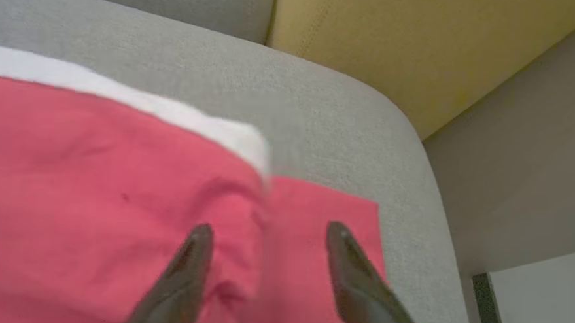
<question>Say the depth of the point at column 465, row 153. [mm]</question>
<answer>529</answer>
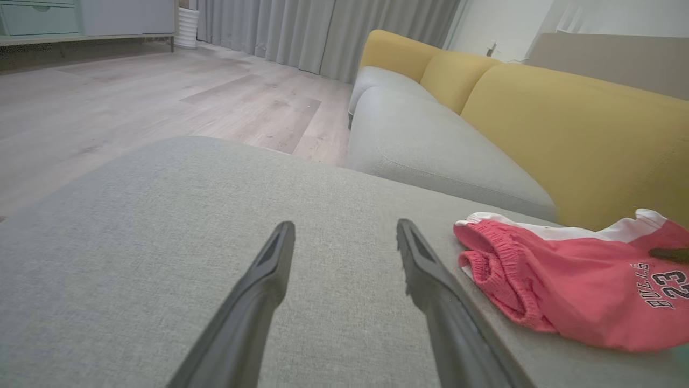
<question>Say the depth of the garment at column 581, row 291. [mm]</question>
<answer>245</answer>
